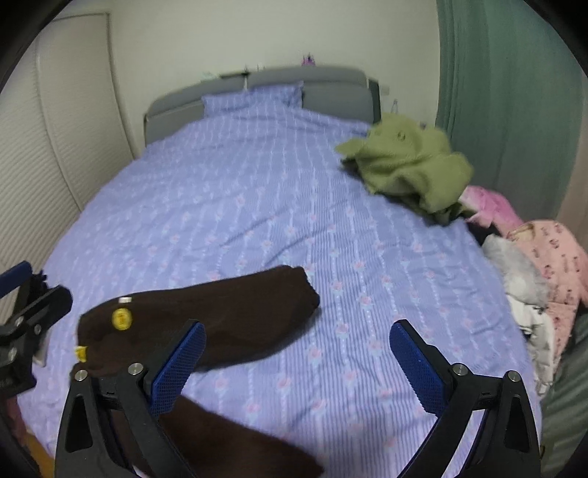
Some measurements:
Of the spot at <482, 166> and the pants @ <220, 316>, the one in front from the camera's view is the pants @ <220, 316>.
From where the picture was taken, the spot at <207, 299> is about 39.3 cm away.
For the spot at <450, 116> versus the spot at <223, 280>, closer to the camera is the spot at <223, 280>.
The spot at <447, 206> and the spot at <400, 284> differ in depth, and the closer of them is the spot at <400, 284>.
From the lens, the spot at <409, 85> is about 135.0 cm away.
